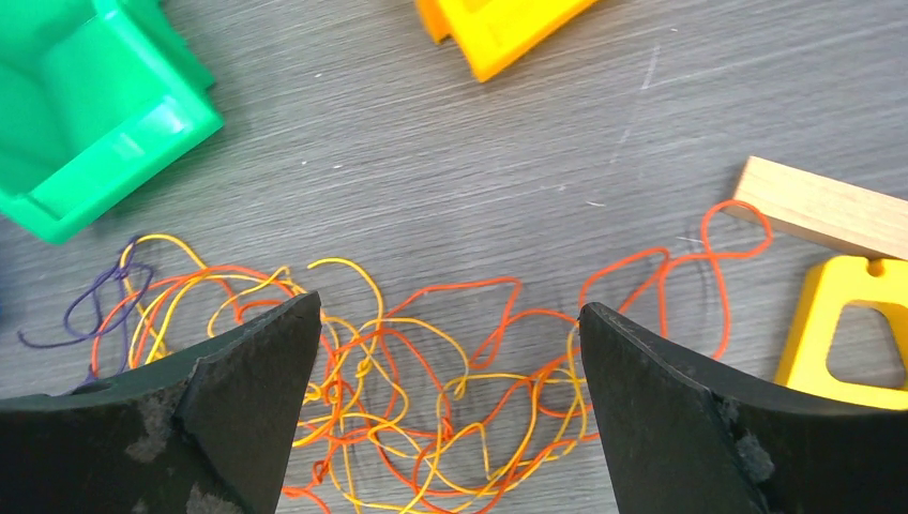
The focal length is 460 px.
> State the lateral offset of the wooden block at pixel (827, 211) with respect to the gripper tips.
16.2 centimeters to the right
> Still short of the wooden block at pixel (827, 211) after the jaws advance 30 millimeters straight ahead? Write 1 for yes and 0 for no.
1
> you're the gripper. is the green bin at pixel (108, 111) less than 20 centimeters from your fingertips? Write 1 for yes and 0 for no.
0
